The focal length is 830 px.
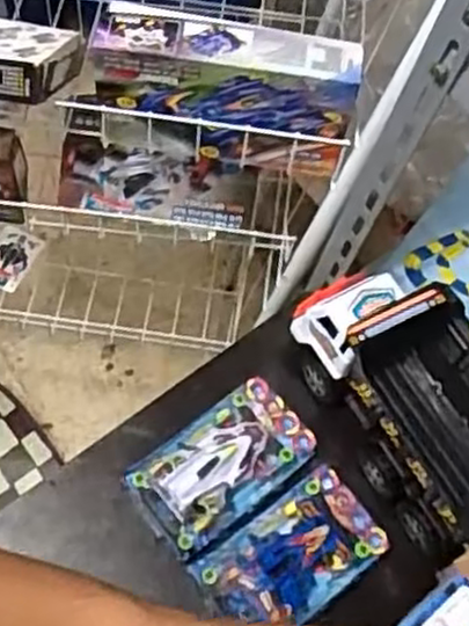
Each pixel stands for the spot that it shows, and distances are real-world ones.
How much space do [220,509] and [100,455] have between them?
0.14 metres

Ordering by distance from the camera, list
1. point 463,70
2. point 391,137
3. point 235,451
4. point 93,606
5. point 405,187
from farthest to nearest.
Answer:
point 405,187 > point 235,451 > point 391,137 > point 463,70 > point 93,606

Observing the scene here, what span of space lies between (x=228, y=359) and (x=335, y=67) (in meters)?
0.36

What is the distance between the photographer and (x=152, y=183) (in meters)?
0.96

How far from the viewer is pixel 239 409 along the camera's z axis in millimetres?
869

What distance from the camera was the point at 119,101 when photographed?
735 mm

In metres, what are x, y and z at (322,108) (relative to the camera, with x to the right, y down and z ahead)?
(0.078, -0.180, 0.713)

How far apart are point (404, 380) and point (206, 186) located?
0.32 m

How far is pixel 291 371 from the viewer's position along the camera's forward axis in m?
0.93

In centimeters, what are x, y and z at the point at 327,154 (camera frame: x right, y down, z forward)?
(8.7, -14.9, 77.0)

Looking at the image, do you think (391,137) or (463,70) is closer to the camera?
(463,70)

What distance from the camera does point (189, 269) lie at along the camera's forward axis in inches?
69.41

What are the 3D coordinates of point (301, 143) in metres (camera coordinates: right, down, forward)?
(0.063, -0.158, 0.759)

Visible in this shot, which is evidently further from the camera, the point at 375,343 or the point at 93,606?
the point at 375,343

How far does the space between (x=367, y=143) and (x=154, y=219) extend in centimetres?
31.4

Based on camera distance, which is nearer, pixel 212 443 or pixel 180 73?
pixel 180 73

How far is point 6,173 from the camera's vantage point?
35.55 inches

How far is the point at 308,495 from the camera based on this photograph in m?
0.84

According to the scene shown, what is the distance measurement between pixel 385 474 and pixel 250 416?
142mm

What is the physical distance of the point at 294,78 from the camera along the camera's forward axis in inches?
27.02

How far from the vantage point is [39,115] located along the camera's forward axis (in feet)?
3.43

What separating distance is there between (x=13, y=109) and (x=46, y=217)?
0.542 feet

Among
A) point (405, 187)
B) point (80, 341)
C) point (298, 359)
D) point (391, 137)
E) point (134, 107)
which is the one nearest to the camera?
point (391, 137)
